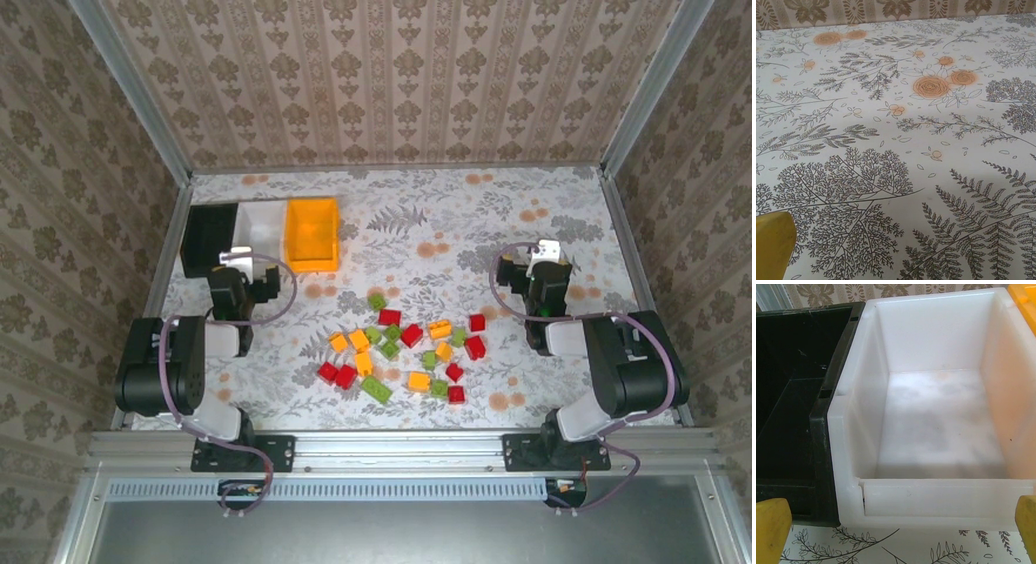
Input: How far away from the fingertips is the floral cloth seen at column 919, row 103? Round it. Spell it out.
Output: Eighteen centimetres.
